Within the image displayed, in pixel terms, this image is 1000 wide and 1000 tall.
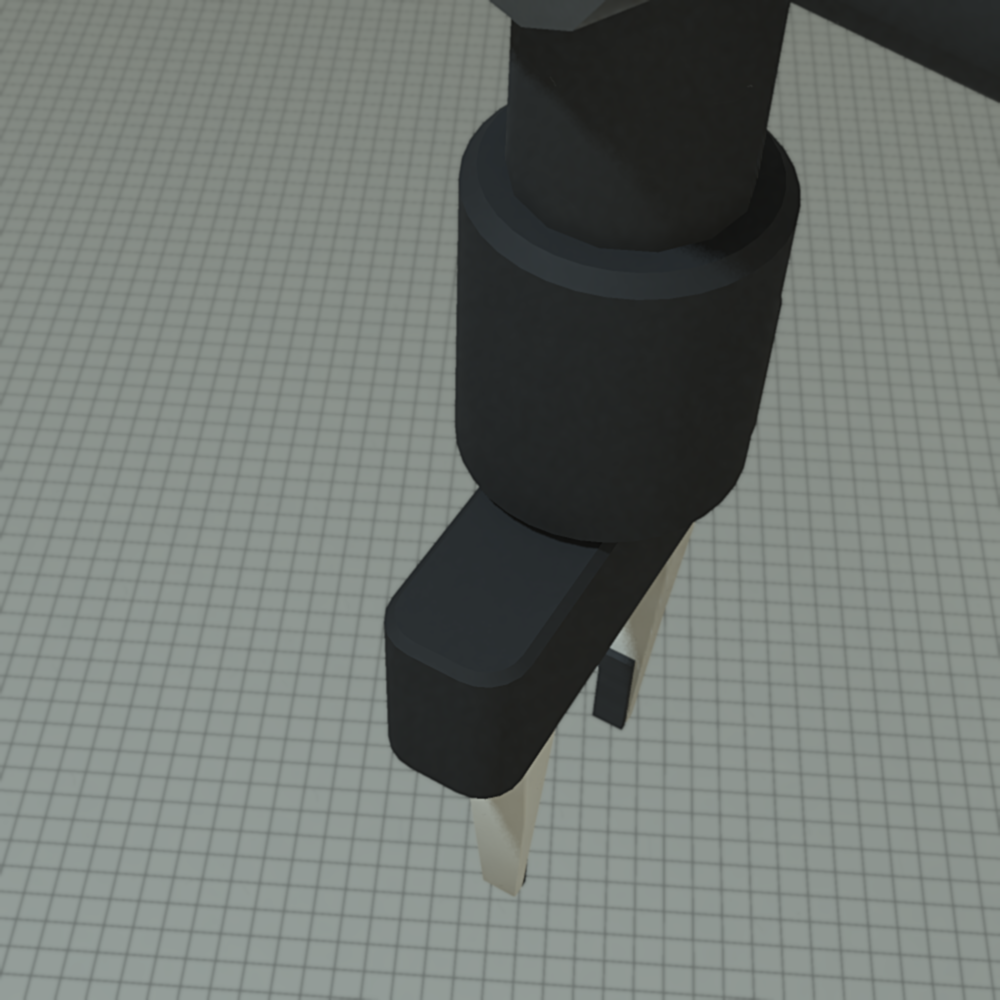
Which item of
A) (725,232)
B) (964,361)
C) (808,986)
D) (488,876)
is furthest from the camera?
(964,361)

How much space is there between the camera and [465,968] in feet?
4.726

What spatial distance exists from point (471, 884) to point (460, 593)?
1.219 meters

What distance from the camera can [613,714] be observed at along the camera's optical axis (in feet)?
1.509

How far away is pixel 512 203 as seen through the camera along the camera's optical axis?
0.283 metres

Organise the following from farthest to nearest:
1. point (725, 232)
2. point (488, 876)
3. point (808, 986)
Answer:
point (808, 986)
point (488, 876)
point (725, 232)

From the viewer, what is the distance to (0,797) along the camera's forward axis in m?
1.543

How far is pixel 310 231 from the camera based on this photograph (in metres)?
2.085

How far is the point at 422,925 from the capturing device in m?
1.466

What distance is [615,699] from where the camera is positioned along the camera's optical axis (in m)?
0.455

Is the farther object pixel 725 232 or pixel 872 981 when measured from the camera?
pixel 872 981

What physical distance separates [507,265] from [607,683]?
19.4 centimetres

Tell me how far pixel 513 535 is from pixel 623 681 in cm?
13.1

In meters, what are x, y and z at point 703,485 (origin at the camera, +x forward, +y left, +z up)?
(0.318, -0.038, 0.003)

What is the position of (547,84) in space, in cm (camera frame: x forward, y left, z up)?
(26.0, -0.7, 6.3)

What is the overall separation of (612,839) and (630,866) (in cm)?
3.1

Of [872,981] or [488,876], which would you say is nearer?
[488,876]

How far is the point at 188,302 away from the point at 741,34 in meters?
1.797

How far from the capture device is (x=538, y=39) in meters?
0.257

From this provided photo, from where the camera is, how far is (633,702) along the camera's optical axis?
45.8 centimetres

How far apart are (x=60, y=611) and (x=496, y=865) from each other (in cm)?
133.7

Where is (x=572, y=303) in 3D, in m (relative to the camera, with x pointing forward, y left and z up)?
(0.277, -0.012, 0.032)
